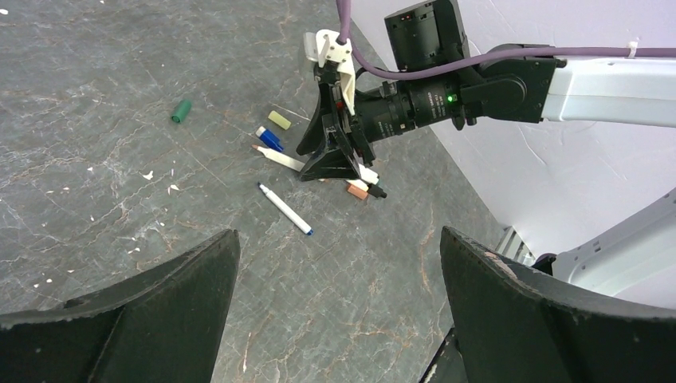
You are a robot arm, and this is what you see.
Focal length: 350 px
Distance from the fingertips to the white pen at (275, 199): twenty-seven centimetres.
